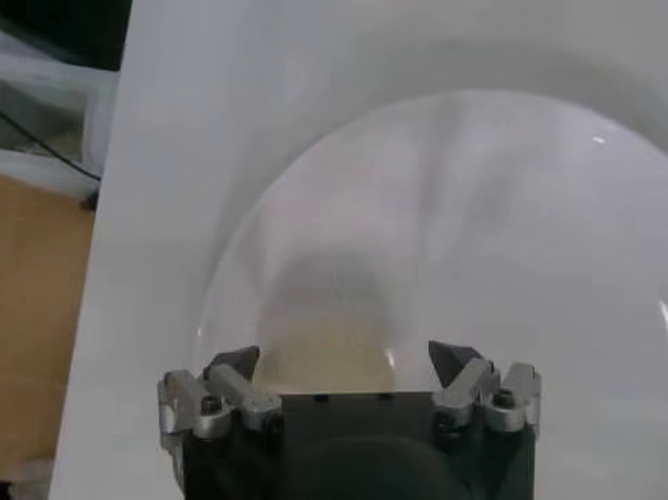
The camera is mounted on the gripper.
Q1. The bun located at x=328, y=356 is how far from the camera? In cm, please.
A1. ~25.6 cm

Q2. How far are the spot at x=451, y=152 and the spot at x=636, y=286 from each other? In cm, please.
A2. ~12.9 cm

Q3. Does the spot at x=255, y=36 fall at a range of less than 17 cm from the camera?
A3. no

